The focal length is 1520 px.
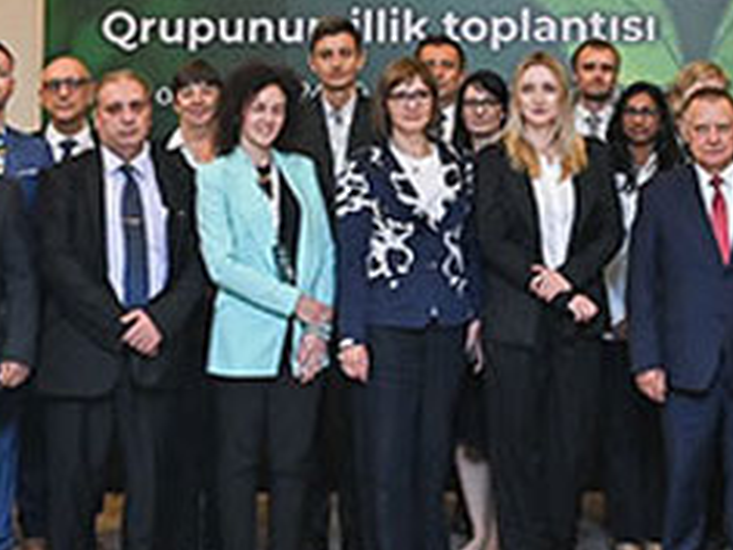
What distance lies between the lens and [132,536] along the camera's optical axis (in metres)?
4.15

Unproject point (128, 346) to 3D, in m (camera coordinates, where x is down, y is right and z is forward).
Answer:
(0.18, -0.60, 4.00)

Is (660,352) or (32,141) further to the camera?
(32,141)

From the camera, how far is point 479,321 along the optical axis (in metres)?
4.04

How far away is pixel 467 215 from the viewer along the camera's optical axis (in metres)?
3.98

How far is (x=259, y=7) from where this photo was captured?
267 inches

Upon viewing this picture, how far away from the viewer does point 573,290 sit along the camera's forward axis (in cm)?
391

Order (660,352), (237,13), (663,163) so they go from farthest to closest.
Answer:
(237,13) > (663,163) > (660,352)

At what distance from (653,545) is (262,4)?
3.24 m

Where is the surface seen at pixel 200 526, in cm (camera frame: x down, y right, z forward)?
(78, -51, 483)

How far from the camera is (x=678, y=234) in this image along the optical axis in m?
3.81

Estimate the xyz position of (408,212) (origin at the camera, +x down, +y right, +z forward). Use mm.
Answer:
(-158, 111, 3912)

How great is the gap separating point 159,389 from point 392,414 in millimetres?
612

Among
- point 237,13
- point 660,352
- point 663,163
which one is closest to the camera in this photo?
point 660,352

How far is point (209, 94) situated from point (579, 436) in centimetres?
134

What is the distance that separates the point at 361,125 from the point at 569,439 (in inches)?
45.7

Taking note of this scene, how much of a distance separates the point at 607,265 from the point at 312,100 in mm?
1110

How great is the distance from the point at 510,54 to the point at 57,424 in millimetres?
3279

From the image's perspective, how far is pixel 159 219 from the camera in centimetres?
402

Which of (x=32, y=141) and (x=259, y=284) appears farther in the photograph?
(x=32, y=141)

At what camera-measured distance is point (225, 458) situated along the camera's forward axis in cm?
404

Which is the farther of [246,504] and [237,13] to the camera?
[237,13]

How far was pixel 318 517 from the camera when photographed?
4.87m
